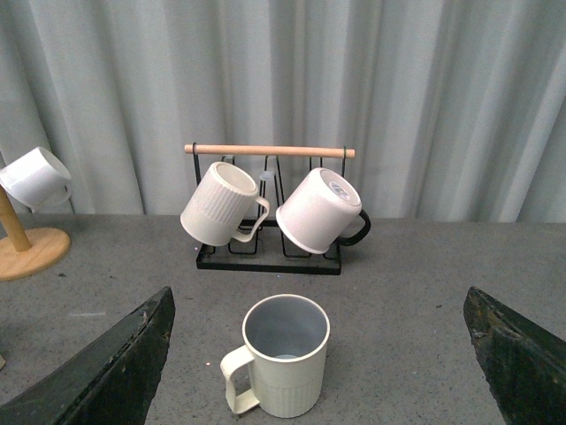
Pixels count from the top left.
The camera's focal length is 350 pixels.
offset from gripper axis to the white mug at pixel column 286, row 329 = left: 0.6 cm; down: 23.4 cm
the cup at pixel column 325, row 203 lateral offset from the jaws = right: 4.4 cm
fingertip plane to the white mug at pixel column 286, row 329 = 19.9 cm
forward fingertip travel left to the cup at pixel column 325, row 203 = 32.2 cm
